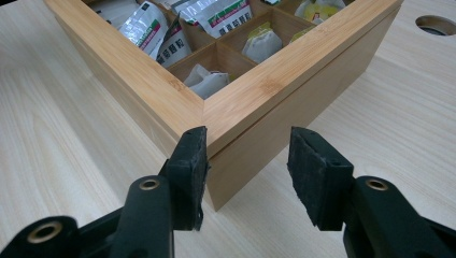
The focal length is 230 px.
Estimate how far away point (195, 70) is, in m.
0.177
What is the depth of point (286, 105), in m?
0.149
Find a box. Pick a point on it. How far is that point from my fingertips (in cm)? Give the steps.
Where the fingertips would meet: at (246, 142), depth ~ 11.2 cm
Box: at (282, 90), depth ~ 13.1 cm
Ahead = object depth - fingertip depth = 13.1 - 11.2 = 1.9 cm
Right of the fingertips ~ 2.2 cm
Down from the fingertips ~ -2.8 cm
Total distance = sqrt(ahead**2 + right**2 + down**2) = sqrt(1.9**2 + 2.2**2 + (-2.8)**2) = 4.0 cm
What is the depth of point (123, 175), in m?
0.203
